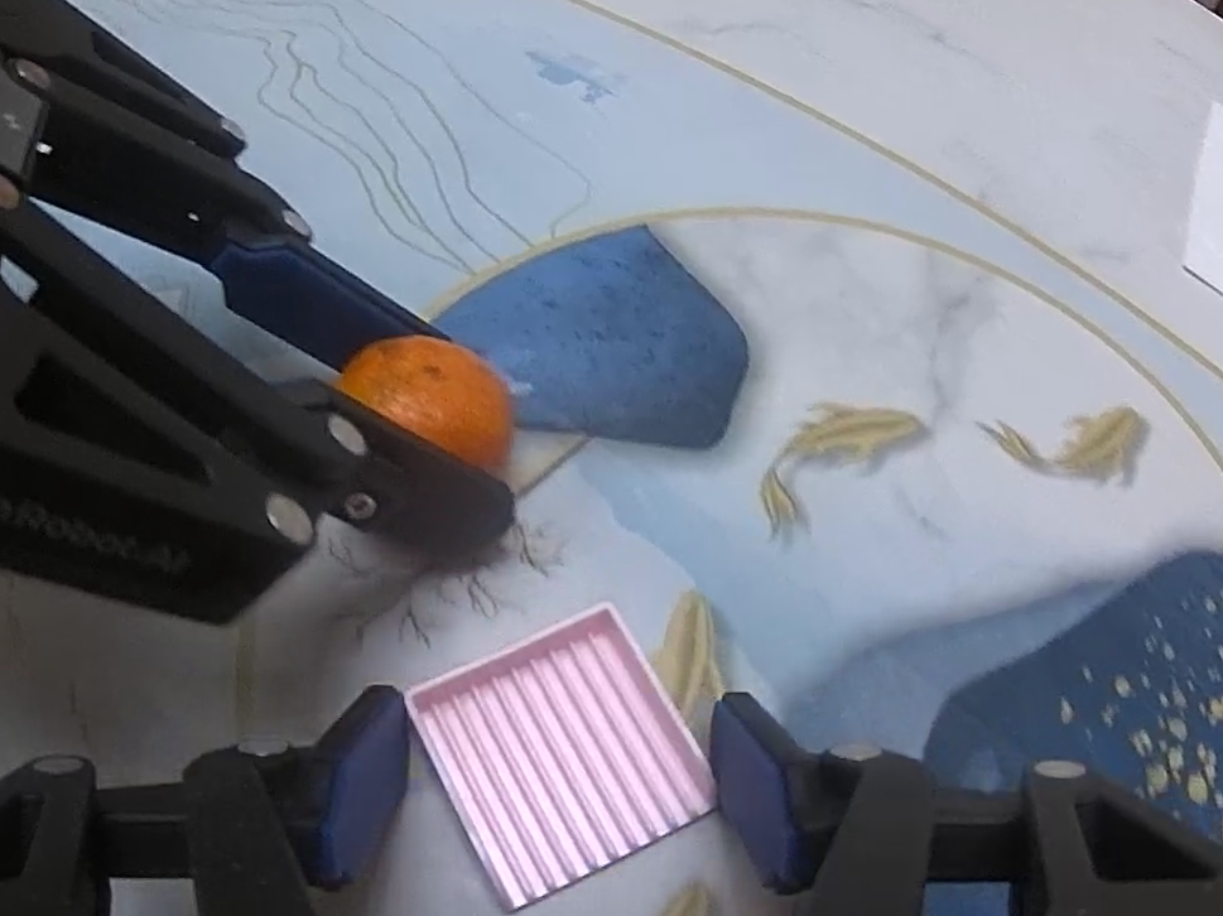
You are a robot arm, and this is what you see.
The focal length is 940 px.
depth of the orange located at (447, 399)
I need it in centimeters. 17.2
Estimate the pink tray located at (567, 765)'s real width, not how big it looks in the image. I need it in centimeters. 4.2
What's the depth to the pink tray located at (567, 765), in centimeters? 15.5
